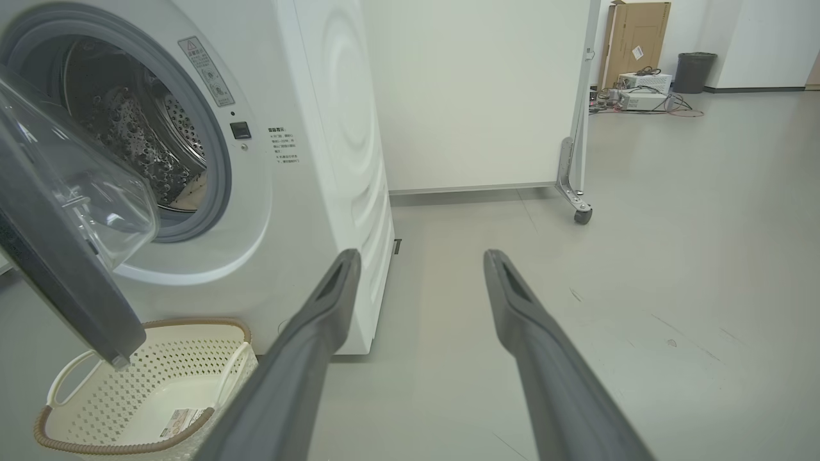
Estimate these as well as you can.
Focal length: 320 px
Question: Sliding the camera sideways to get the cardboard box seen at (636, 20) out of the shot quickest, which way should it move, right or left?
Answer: Left.

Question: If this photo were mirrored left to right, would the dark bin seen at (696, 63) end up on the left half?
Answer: Yes.

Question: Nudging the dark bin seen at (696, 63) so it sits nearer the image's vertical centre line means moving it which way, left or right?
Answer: Left.

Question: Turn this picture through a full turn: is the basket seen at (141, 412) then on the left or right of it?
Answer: Left.

